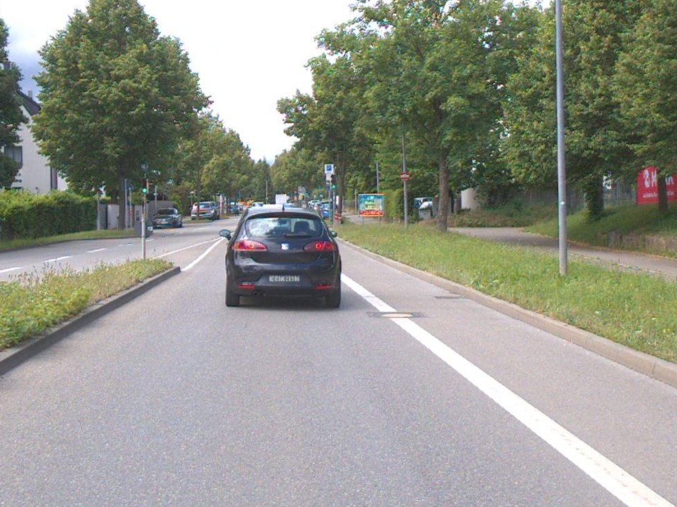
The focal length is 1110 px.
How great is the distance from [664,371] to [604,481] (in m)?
4.00

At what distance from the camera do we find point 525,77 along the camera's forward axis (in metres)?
40.3

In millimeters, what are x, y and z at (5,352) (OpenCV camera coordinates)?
(-3099, 885, 10265)

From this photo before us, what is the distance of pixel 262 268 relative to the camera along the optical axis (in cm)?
1551

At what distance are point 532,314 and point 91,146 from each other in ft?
153

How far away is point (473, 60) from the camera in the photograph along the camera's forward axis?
4372 centimetres

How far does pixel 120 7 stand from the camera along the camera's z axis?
58595mm

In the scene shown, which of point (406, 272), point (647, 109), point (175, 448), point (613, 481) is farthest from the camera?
point (647, 109)

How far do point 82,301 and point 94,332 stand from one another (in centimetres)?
46

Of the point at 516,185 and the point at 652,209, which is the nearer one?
the point at 652,209

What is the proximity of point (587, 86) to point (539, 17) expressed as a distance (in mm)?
7831

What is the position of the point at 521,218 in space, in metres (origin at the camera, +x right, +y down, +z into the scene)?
(10.46, -1.96, 64.02)

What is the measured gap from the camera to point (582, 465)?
6.83 metres

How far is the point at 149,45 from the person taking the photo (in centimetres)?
5893

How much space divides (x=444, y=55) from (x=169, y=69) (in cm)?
2125

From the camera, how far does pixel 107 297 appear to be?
16.1 meters

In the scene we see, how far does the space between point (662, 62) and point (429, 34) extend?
14215 mm

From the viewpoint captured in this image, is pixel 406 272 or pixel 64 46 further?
pixel 64 46

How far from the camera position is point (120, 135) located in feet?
186

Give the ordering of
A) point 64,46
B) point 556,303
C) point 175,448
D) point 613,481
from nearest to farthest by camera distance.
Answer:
point 613,481, point 175,448, point 556,303, point 64,46

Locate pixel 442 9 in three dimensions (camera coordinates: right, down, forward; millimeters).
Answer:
(4141, -9331, 44286)

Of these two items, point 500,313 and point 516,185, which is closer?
point 500,313

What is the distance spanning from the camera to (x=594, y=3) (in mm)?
38302
